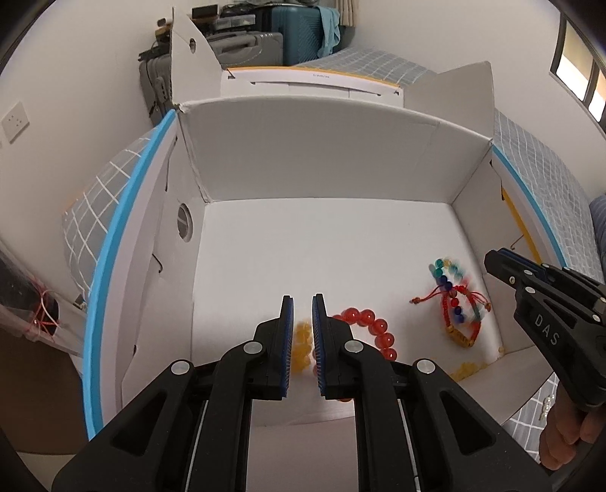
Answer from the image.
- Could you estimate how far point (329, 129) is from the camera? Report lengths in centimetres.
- 18.2 centimetres.
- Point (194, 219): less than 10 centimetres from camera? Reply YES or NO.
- NO.
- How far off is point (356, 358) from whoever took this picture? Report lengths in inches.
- 2.7 inches.
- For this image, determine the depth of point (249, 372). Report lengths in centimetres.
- 6.6 centimetres.
